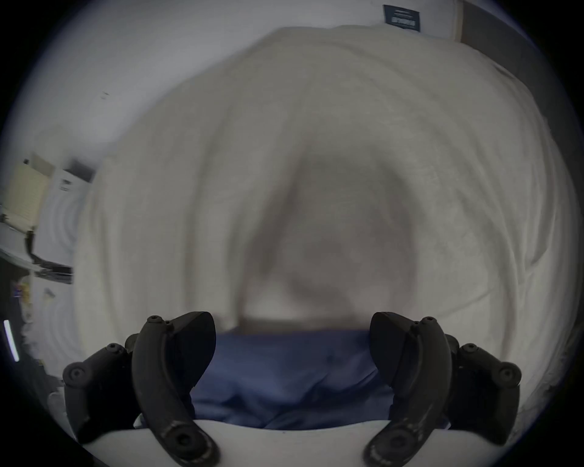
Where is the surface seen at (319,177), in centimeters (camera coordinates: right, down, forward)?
(2.0, -4.1, 12.2)

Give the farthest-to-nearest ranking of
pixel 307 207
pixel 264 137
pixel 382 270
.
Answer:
pixel 264 137 → pixel 307 207 → pixel 382 270

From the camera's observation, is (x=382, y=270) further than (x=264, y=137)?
No

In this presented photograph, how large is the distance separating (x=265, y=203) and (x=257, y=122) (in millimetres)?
100

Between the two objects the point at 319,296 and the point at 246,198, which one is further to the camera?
the point at 246,198

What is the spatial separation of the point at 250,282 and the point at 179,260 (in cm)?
7.9

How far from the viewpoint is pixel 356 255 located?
0.341 ft

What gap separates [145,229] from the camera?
16.4 centimetres

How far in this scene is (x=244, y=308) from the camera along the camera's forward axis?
0.114 meters

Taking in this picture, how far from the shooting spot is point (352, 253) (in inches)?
4.12

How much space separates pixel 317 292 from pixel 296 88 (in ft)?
0.707

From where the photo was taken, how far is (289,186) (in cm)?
12.7

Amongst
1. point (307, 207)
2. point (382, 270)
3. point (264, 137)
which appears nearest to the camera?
point (382, 270)

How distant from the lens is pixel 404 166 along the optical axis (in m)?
0.107

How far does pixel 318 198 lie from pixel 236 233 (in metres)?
0.067

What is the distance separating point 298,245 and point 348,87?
0.593 ft

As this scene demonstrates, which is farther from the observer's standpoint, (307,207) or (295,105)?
(295,105)

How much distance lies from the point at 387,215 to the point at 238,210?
0.365ft

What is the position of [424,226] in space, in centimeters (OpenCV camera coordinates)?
(9.1, -0.5, 9.5)

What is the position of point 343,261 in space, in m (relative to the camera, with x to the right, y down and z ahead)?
(0.032, 0.017, 0.105)

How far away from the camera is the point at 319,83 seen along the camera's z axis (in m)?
0.151

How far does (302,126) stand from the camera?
139mm

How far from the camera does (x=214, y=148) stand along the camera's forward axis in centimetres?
16.2
